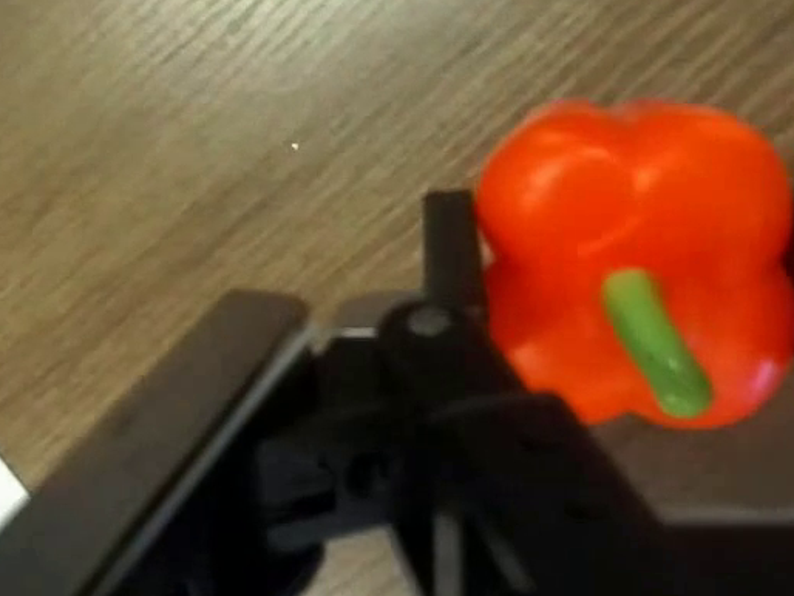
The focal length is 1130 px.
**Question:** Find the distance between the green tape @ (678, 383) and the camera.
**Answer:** 5.7 in.

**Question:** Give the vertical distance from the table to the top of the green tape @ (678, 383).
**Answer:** 3.1 in.

